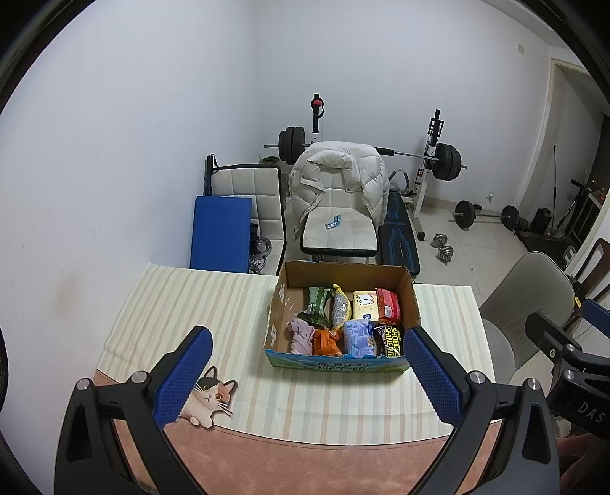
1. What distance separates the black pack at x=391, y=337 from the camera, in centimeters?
It's about 55.0 centimeters away.
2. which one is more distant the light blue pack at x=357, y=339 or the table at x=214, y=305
My answer is the table.
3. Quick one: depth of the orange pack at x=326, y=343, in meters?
Its depth is about 0.533 meters.
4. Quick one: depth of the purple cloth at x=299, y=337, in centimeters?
The camera is 54.7 centimeters from the purple cloth at x=299, y=337.
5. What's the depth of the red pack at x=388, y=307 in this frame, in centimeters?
It's roughly 59.1 centimeters from the lens.
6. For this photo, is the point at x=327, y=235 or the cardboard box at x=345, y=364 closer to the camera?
the cardboard box at x=345, y=364
